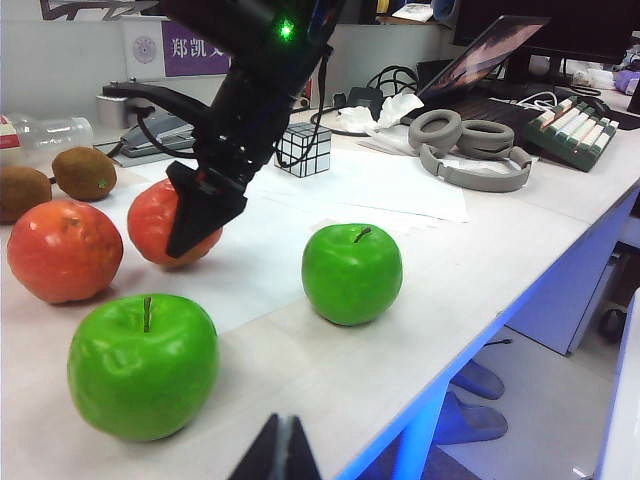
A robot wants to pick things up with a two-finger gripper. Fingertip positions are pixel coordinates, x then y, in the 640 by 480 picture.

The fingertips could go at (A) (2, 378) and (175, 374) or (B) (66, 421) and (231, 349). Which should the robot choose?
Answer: B

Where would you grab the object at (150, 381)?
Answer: [[56, 386], [229, 346]]

